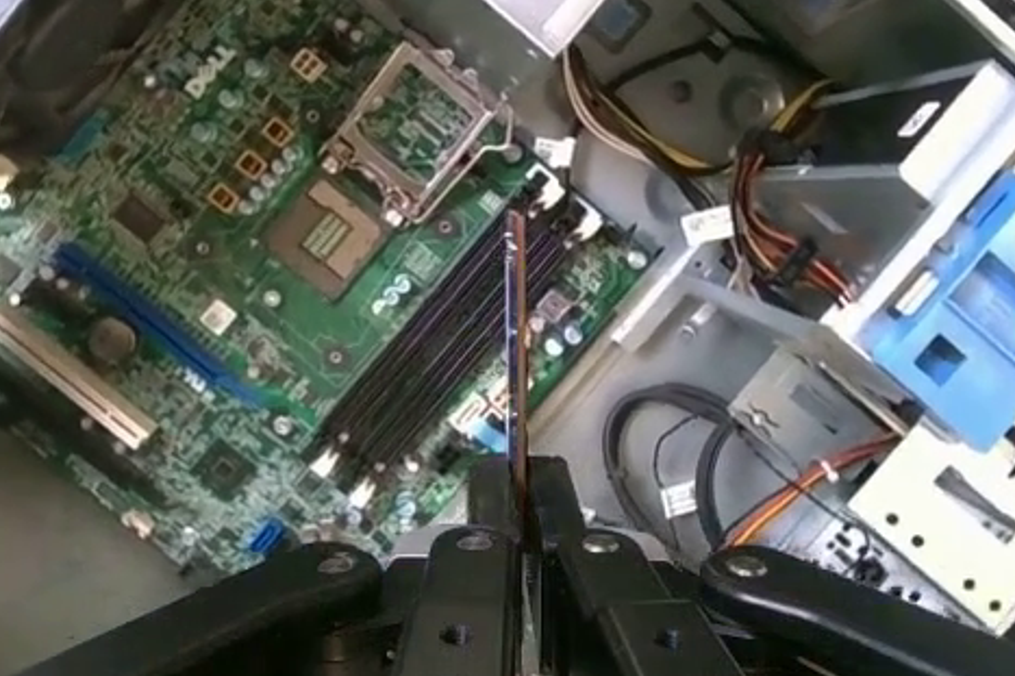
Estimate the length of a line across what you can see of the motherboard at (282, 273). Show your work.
Real span: about 24.8 cm
Edges: (94, 495), (457, 68)
Span in pixels = sqrt((457 - 94)^2 + (495 - 68)^2) = 560 px
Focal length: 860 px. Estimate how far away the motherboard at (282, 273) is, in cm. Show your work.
Depth = focal length * real span / span in pixels = 860 * 24.8 / 560 = 38.1 cm
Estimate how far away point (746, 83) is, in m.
0.386
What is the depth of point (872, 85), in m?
0.302
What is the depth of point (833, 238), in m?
0.335
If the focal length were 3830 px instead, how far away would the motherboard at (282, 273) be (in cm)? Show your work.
Depth = focal length * real span / span in pixels = 3830 * 24.8 / 560 = 169.6 cm
